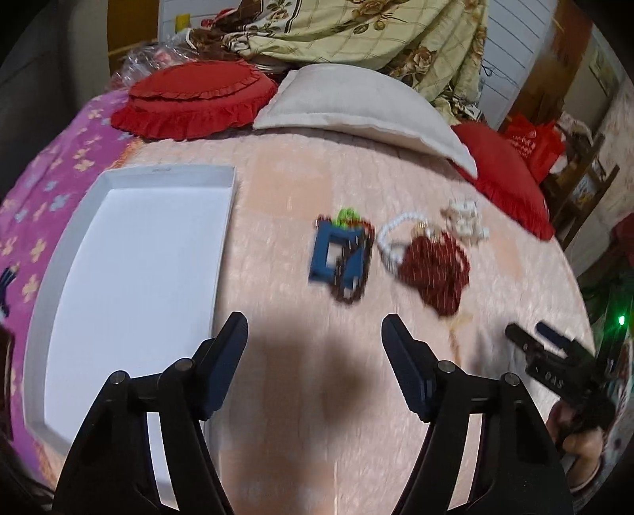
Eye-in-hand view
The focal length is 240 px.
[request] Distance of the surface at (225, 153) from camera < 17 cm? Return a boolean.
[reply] False
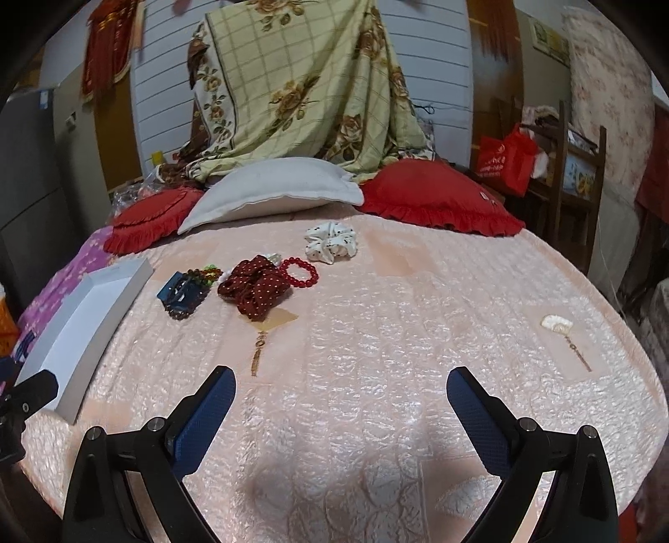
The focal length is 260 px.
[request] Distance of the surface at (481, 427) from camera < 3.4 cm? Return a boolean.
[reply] False
